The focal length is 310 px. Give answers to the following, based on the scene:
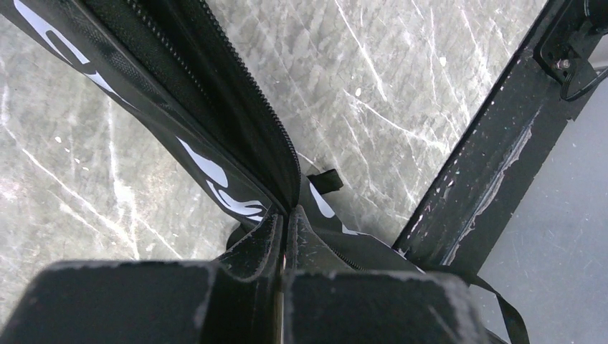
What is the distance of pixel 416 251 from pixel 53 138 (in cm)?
36.7

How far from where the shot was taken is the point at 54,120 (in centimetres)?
24.1

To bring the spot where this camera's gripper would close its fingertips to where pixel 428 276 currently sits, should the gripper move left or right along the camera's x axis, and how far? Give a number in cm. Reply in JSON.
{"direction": "right", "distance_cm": 2.0}

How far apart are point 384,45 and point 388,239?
0.677 ft

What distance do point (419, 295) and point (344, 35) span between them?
30.4cm

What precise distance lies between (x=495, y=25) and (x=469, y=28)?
3.8cm

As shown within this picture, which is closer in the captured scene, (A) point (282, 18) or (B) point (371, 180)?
(A) point (282, 18)

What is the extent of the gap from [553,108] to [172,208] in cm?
45.7

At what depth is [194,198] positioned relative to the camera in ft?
0.919

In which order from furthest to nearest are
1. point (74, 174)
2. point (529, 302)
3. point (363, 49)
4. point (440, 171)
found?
point (529, 302) → point (440, 171) → point (363, 49) → point (74, 174)

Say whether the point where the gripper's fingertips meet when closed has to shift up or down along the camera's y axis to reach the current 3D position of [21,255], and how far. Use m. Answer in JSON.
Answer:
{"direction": "down", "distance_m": 0.049}

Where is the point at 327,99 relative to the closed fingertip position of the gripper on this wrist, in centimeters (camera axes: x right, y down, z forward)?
(3.0, -9.0, 15.3)

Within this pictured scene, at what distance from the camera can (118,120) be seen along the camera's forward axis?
253 millimetres

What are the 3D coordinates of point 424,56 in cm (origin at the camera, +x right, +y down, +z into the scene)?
(12.8, -12.4, 32.5)

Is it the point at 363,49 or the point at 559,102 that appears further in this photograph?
the point at 559,102

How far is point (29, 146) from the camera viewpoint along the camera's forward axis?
239 mm

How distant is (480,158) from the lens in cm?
36.4

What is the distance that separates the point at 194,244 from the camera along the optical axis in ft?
0.936

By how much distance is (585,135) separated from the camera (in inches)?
15.92

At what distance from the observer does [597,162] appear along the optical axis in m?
0.419

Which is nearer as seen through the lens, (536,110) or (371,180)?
(371,180)

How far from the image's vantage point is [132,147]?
259mm

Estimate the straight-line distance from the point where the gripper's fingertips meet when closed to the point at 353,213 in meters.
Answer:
0.190

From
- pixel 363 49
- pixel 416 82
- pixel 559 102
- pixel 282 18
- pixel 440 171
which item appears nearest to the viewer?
pixel 282 18

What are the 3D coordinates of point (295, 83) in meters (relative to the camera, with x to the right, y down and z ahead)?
(-0.008, -0.085, 0.291)

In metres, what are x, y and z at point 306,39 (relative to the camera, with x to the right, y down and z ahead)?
(0.003, -0.126, 0.288)

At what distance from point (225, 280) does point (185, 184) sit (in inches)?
10.02
